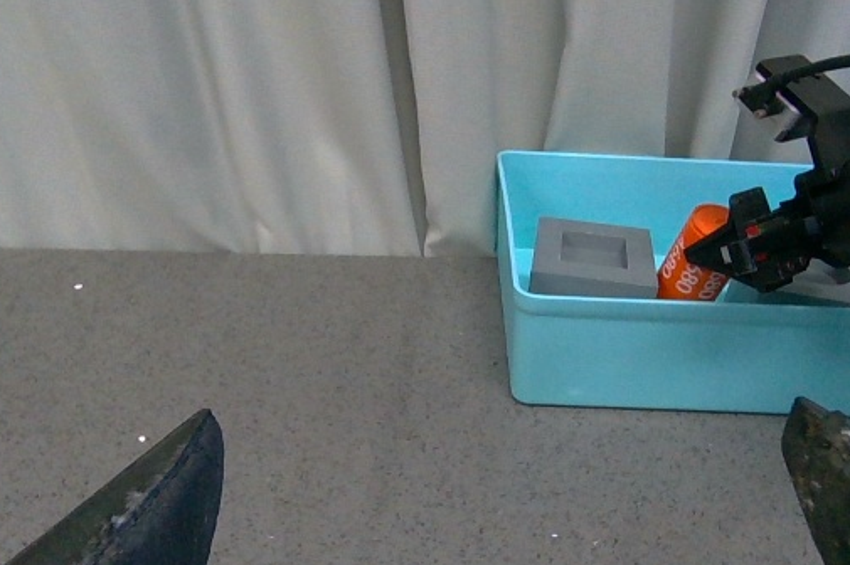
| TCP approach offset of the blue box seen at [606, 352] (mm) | 296 |
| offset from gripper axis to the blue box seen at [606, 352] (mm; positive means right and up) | 108, -189 |
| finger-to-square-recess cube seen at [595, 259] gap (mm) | 430 |
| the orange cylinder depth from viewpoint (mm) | 470 |
